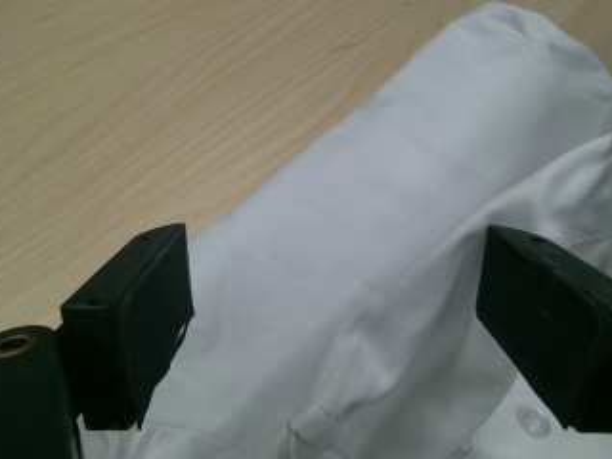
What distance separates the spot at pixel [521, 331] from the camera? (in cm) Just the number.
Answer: 8.0
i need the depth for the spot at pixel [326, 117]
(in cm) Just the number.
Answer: 25.9
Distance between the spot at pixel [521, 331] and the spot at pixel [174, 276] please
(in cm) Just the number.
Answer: 7.0
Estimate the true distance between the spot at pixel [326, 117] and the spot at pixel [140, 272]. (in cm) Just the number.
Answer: 20.4
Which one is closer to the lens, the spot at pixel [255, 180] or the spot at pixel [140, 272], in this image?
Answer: spot at pixel [140, 272]
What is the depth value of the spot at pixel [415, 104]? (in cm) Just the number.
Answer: 26.2
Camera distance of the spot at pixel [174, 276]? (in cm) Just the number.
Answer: 8.8
